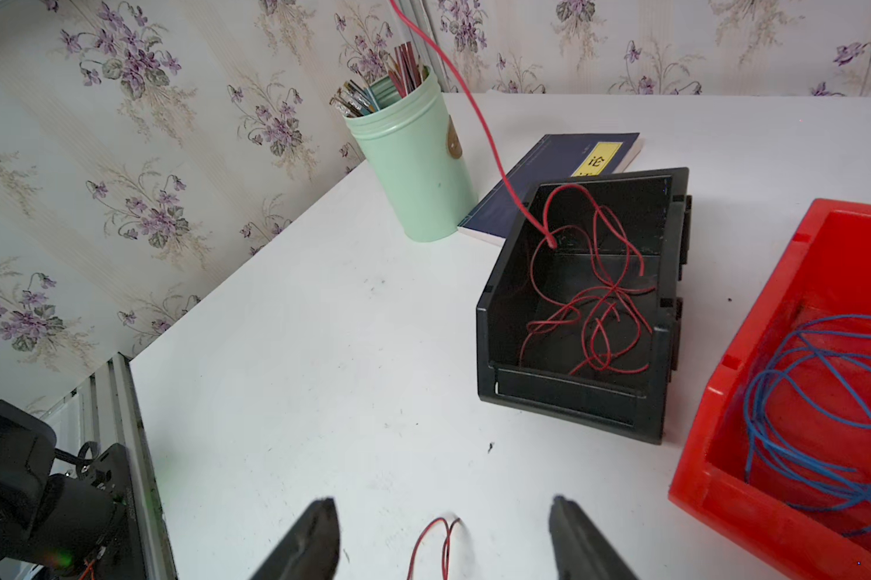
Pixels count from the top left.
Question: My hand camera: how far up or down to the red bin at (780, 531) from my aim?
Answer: Down 0.080 m.

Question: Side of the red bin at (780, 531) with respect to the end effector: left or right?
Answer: Right.

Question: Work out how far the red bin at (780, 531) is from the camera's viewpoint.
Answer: 0.178 m.

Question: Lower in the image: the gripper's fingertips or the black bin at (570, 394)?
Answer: The gripper's fingertips.

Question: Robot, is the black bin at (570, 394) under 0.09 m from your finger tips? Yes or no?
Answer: No.

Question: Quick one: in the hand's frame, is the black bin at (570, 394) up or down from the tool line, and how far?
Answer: Down 0.079 m.

